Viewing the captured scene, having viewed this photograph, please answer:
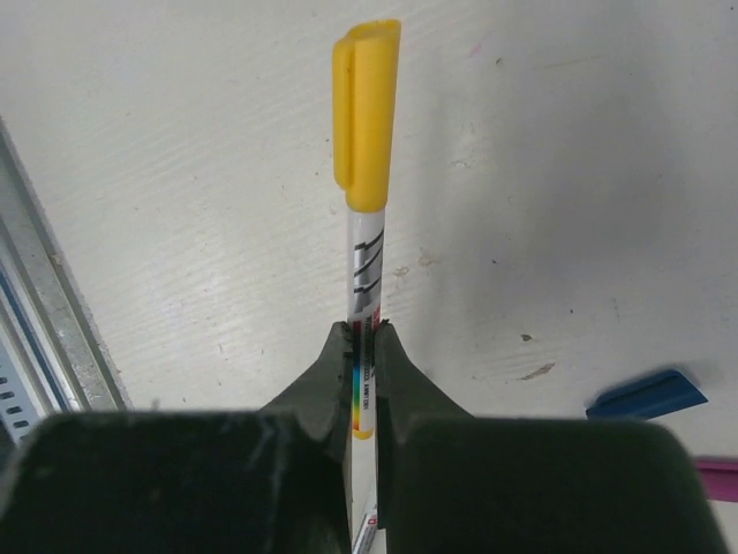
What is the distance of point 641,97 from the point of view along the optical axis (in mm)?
157

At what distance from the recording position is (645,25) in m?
0.15

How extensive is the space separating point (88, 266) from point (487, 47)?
23.5 centimetres

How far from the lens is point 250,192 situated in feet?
0.69

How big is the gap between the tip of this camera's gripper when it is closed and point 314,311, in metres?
0.07

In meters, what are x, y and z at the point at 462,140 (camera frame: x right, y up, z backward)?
(0.037, 0.056, -0.178)

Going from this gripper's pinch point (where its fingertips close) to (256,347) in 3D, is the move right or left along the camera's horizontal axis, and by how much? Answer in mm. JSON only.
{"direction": "left", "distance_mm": 58}

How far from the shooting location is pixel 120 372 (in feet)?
0.87

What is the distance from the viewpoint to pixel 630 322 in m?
0.18

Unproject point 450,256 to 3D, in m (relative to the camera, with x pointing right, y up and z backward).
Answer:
(0.034, 0.010, -0.191)

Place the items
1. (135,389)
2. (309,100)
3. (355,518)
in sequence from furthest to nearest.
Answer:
(135,389), (355,518), (309,100)

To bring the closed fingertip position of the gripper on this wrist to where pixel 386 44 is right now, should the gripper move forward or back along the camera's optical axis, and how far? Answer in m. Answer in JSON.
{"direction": "back", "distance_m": 0.060}

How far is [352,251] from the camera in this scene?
0.399ft

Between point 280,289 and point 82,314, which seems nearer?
point 280,289

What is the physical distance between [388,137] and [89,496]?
0.292ft

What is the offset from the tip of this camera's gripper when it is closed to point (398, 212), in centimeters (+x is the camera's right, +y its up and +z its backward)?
(1.3, 4.6, -4.4)

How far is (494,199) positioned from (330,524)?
14.6 cm

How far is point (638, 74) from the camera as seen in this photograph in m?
0.16

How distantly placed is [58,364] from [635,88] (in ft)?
1.13

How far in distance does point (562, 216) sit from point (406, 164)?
0.07 metres

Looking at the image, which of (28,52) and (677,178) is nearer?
(677,178)

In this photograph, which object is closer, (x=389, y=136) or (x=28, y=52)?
(x=389, y=136)

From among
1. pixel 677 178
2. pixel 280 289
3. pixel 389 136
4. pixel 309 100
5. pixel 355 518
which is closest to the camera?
pixel 389 136

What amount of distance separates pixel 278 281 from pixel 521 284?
4.42 inches

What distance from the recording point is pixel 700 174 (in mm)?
158

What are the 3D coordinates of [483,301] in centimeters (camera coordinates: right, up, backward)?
(4.8, -0.9, -19.2)

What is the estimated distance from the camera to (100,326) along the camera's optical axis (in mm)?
261
